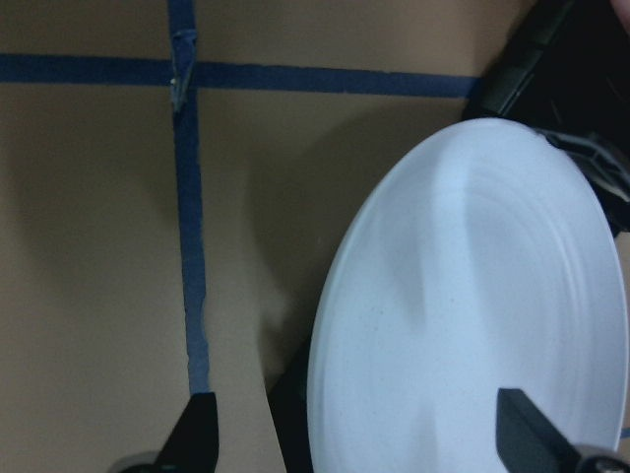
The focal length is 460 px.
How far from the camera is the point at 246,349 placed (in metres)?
0.222

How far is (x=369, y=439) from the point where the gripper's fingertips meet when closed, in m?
0.050

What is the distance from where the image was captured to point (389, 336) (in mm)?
201

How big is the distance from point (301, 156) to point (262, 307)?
74 millimetres

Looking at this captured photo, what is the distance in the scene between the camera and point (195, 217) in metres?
0.196

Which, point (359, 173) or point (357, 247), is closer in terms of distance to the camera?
point (357, 247)

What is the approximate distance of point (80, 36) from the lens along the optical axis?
165mm

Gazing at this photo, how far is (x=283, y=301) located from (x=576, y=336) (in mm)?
152

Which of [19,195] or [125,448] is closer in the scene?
[19,195]

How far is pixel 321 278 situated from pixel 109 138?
4.34 inches

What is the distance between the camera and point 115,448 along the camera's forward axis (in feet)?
0.712

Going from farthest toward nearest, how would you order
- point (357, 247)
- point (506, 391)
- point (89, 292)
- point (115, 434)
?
point (115, 434) → point (89, 292) → point (357, 247) → point (506, 391)

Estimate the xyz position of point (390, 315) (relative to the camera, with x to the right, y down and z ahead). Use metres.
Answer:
(0.032, 0.034, 0.199)

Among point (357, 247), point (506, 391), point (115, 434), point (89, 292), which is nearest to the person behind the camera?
point (506, 391)

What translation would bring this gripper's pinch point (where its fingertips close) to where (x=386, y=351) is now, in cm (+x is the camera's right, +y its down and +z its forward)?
(1.8, -0.8, 4.1)

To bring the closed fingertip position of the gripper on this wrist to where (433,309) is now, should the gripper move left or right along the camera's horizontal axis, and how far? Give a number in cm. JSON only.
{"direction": "right", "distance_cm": 4.1}

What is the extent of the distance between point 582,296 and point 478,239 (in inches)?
2.72

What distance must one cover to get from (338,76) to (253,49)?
0.122 feet

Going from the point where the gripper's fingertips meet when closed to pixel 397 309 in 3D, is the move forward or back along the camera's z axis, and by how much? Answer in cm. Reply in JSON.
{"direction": "forward", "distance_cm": 4.0}

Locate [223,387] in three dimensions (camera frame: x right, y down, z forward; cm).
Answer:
(-4.6, 7.3, 22.4)

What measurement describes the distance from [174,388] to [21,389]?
6.4 centimetres

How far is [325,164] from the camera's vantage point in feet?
0.672

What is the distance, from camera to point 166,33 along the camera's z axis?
0.173 m

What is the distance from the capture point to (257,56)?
18.4 cm

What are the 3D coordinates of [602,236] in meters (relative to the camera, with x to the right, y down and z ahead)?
(0.137, -0.001, 0.218)

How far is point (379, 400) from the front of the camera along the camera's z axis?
0.203m
